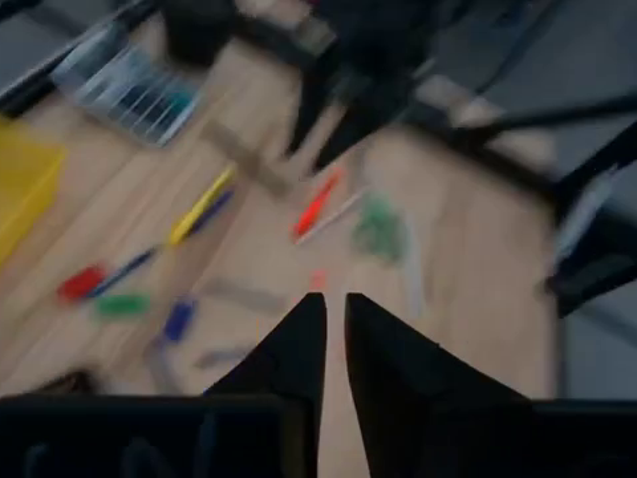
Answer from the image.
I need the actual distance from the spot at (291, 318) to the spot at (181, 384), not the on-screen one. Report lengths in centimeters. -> The Euclidean distance from the spot at (291, 318) to the spot at (181, 384) measures 34.9 centimeters.
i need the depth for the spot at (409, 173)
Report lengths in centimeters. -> The camera sees the spot at (409, 173) at a depth of 67.0 centimeters.
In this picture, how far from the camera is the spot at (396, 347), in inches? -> Looking through the camera, the spot at (396, 347) is about 3.0 inches away.
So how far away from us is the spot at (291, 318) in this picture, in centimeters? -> The distance between the lens and the spot at (291, 318) is 8.8 centimeters.
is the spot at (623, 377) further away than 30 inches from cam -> Yes.
